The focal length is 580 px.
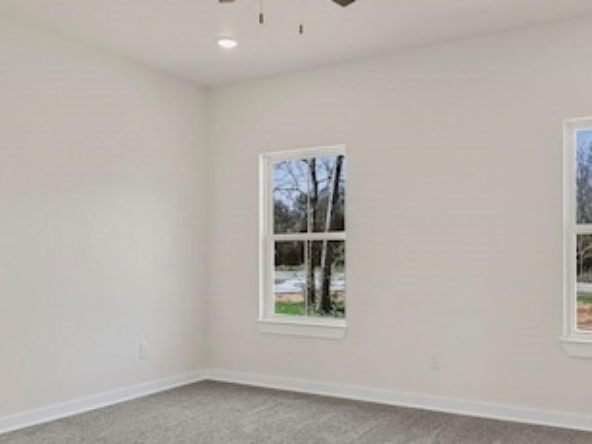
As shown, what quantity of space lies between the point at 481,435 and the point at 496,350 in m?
0.65

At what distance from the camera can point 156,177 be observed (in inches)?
199

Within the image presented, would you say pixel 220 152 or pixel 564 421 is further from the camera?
pixel 220 152

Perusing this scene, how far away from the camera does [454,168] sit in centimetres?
419

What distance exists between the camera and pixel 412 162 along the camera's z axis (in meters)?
4.40

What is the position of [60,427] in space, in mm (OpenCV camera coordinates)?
(-1554, 1376, 3904)

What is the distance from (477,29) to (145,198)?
9.65 ft

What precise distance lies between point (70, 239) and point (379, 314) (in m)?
2.40

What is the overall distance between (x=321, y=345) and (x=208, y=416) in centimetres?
114

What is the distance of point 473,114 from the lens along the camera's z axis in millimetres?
4139

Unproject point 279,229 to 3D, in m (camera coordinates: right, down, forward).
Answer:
(-0.13, 0.08, 5.28)

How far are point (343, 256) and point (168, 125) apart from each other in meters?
1.93

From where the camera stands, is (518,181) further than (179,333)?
No

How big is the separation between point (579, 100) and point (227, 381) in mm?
3684

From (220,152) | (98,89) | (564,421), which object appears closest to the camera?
(564,421)

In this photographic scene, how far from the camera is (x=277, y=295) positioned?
17.1 feet

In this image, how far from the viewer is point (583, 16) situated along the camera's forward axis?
3.74 meters

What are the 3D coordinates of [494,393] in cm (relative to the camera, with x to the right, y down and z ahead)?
(141, 121, 393)

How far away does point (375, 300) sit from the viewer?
4.52 metres

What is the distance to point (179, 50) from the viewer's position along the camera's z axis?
15.1ft

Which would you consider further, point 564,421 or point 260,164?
point 260,164

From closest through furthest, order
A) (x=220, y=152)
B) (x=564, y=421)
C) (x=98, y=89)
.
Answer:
(x=564, y=421)
(x=98, y=89)
(x=220, y=152)

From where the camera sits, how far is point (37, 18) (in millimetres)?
4047
